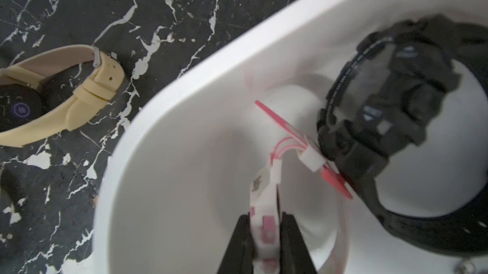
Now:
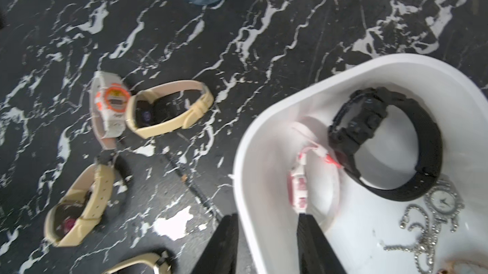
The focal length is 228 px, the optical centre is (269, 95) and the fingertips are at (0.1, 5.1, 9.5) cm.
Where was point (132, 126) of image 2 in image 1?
out of view
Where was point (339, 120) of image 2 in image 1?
[339, 97]
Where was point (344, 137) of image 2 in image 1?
[352, 142]
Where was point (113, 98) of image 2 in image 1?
out of view
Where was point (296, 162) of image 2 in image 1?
[266, 170]
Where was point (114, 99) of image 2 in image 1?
out of view
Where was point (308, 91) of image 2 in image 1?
[255, 38]
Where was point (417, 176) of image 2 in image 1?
out of view
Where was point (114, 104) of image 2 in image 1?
out of view
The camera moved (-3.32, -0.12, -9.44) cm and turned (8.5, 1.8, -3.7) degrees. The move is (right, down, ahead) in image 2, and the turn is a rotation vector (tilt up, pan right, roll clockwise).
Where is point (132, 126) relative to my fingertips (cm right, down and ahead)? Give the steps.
In image 1: out of view, so can't triangulate
Estimated depth ~ 20.2 cm
Right of the camera ~ -12.2 cm
Down from the camera ~ 2.5 cm
Offset = (right, down, depth) - fingertips = (-12.2, 2.5, 20.2) - (0.1, 5.1, 9.5) = (-12.3, -2.6, 10.7) cm
Between the fingers? no
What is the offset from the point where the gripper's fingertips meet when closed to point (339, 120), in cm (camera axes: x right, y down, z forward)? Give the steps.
In image 1: (339, 97)
Lens distortion: small, but non-square pixels can throw off triangulation
Estimated depth ~ 18.5 cm
Right of the camera = (x - centre x) * depth / focal length = (339 - 269) * 18.5 / 228 = 5.7 cm
Down from the camera = (y - centre y) * depth / focal length = (120 - 95) * 18.5 / 228 = 2.0 cm
Offset = (right, down, depth) - fingertips = (5.7, 2.0, 18.5) - (0.1, 5.1, 9.5) = (5.6, -3.1, 9.0) cm
Between the fingers? no
